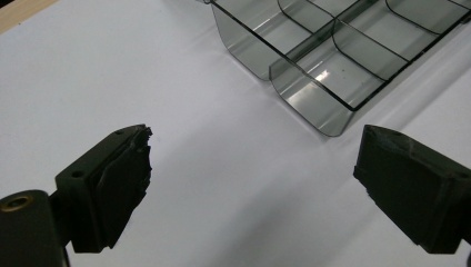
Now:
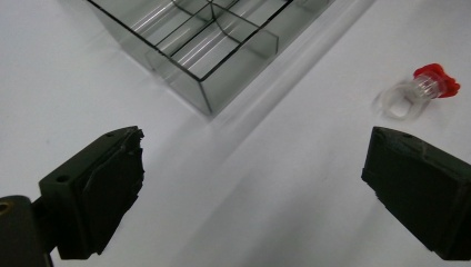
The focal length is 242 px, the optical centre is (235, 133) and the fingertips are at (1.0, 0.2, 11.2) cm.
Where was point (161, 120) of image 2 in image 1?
[273, 134]
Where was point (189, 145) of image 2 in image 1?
[303, 163]
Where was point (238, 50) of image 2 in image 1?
[390, 83]
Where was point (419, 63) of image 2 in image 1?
out of view
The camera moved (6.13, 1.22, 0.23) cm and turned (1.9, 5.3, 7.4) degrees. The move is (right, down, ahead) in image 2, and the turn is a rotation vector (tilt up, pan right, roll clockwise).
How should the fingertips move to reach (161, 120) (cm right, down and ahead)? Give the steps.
Same point in image 1: (273, 134)
Lens distortion: small
With the camera's turn undone = (273, 134) rotated by (-1.9, -5.3, -7.4) degrees = (251, 139)
Disparity in x = 251 - 161 = 90 px
Pixels from centre = 251 - 235 = 16 px
Depth = (focal length × move right - pixels from centre × move ahead) / disparity = (242 × 6.13 - 16 × 0.23) / 90 = (1483.46 - 3.68) / 90 = 1479.78 / 90 = 16.4 cm
Right of the camera = (x - centre x) × depth / focal length = (161 - 235) × 16.4 / 242 = -5.0 cm
Down from the camera = (y - centre y) × depth / focal length = (120 - 133) × 16.4 / 242 = -0.9 cm
From the fingertips = (right, down, depth) - fingertips = (-5.0, -0.9, 16.4) - (1.0, 0.2, 11.2) = (-6.0, -1.1, 5.2) cm
If I closed now, would that point be between the fingertips? no
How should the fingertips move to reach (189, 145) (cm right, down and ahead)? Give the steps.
Same point in image 1: (303, 163)
Lens distortion: small
With the camera's turn undone = (303, 163) rotated by (-1.9, -5.3, -7.4) degrees = (283, 163)
Disparity in x = 283 - 189 = 94 px
Pixels from centre = 283 - 235 = 48 px
Depth = (focal length × move right - pixels from centre × move ahead) / disparity = (242 × 6.13 - 48 × 0.23) / 94 = (1483.46 - 11.04) / 94 = 1472.42 / 94 = 15.7 cm
Right of the camera = (x - centre x) × depth / focal length = (189 - 235) × 15.7 / 242 = -3.0 cm
Down from the camera = (y - centre y) × depth / focal length = (145 - 133) × 15.7 / 242 = 0.8 cm
From the fingertips = (right, down, depth) - fingertips = (-3.0, 0.8, 15.7) - (1.0, 0.2, 11.2) = (-4.0, 0.6, 4.5) cm
If I closed now, would that point be between the fingertips? no
